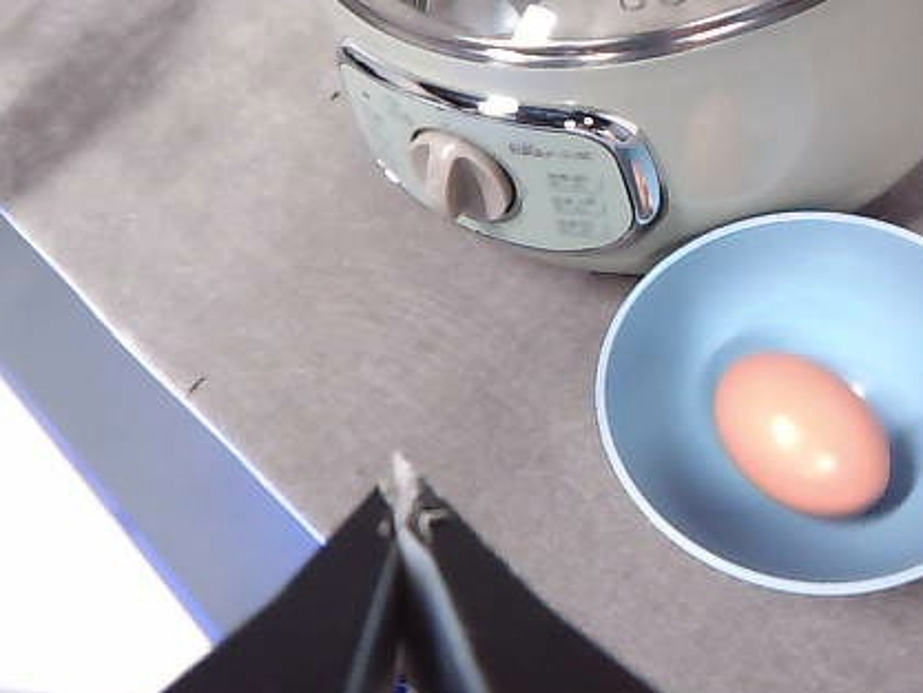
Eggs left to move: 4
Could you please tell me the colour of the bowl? Light blue
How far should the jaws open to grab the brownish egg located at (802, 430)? 0.041m
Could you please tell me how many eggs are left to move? 4 eggs
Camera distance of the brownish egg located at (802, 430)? 0.304m
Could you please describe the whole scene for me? A pale, rounded appliance with a control knob and a shiny metal rim stands on a greyish-brown surface. To its lower right is a bowl holding a single egg. The dark tips of a gripper reach in from the bottom edge.
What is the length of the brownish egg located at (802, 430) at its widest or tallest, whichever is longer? 0.059m
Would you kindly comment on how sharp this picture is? The picture is somewhat soft, and the small print on the appliance is too blurred to read clearly.
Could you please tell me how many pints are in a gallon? 8 pints
